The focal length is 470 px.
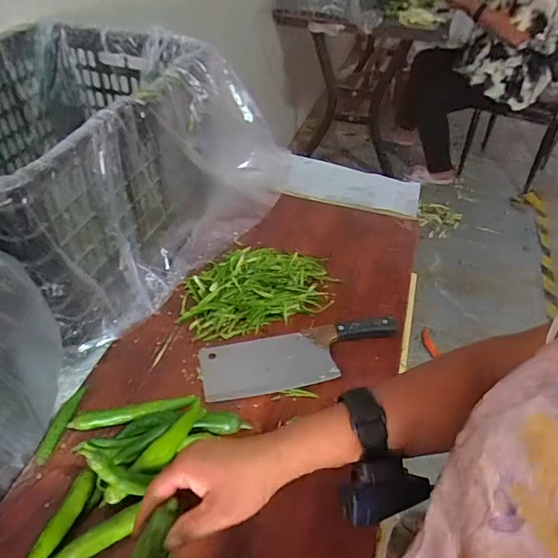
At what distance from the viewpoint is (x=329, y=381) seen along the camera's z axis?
2.082ft

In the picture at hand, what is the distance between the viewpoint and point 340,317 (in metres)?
0.74

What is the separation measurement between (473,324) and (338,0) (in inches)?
53.42

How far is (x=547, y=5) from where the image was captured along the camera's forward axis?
6.537 ft

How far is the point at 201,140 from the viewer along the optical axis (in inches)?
29.44

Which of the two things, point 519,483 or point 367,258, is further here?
point 367,258

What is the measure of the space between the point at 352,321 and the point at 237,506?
0.39 m

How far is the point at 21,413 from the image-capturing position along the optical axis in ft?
1.70

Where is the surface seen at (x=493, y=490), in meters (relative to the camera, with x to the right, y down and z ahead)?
(0.112, 0.110, 0.247)

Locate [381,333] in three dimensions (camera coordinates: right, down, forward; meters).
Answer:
(0.150, 0.080, 0.695)

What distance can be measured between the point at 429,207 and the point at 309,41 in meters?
1.02

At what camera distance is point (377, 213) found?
0.97 metres

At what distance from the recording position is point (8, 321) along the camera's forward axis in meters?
0.43

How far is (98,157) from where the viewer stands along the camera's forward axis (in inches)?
22.09

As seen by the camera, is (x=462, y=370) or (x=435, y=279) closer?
(x=462, y=370)

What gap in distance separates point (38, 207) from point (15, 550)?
1.147 ft

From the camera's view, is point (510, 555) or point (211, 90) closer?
point (510, 555)

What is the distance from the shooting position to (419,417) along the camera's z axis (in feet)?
1.23

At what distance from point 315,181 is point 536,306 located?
4.377 ft

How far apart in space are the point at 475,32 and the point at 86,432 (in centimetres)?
246.0

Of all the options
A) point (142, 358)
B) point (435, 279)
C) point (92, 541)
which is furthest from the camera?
point (435, 279)

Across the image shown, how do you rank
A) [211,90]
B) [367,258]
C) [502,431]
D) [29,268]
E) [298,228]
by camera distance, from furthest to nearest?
[298,228], [367,258], [211,90], [29,268], [502,431]

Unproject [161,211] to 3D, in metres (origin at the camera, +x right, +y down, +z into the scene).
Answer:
(-0.188, -0.108, 0.757)
